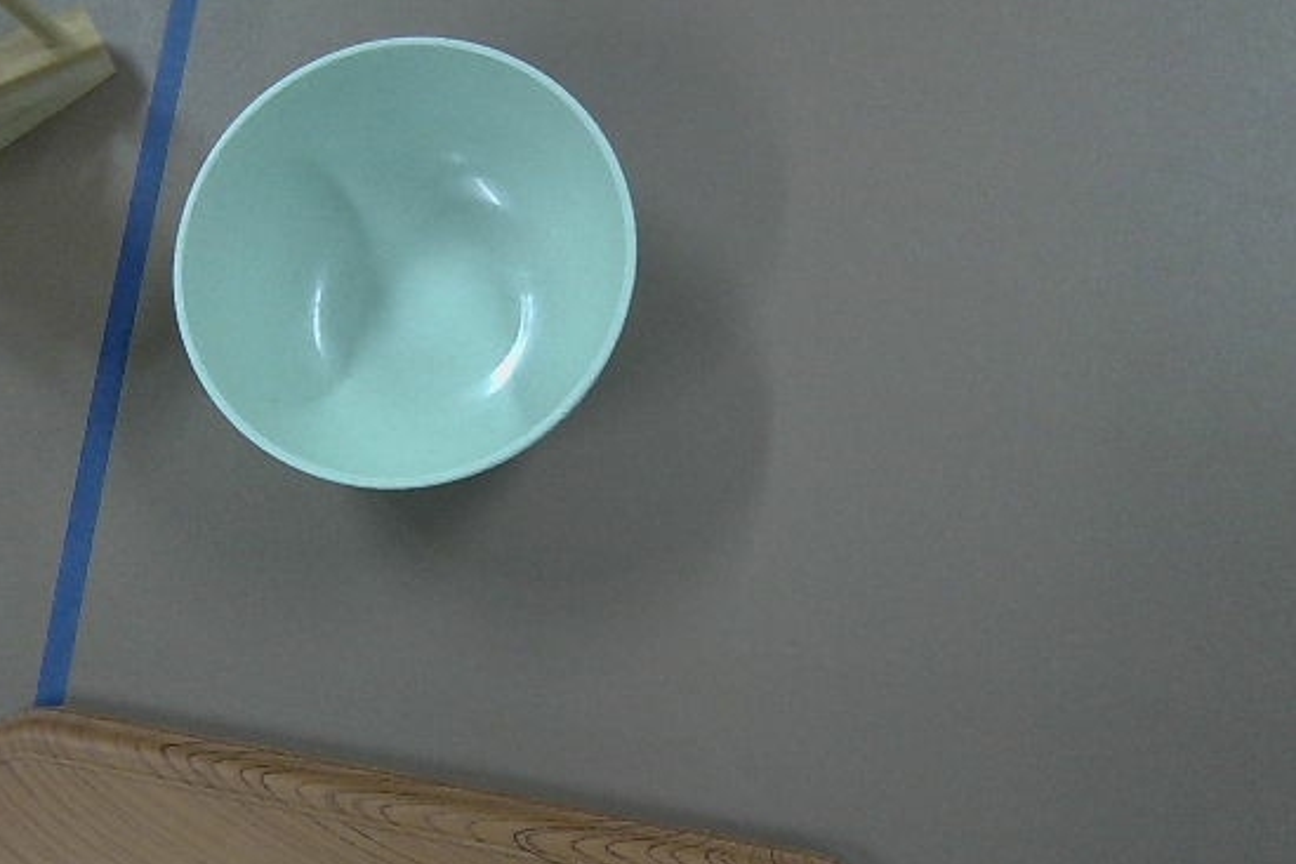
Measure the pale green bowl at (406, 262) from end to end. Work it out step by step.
Physical span ≈ 13.4 cm
Edge pixels: (175, 262), (635, 262)
Span in the image = 635 - 175 = 460 px
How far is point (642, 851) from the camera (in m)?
0.323
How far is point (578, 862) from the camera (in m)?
0.324
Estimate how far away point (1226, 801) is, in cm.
31.5
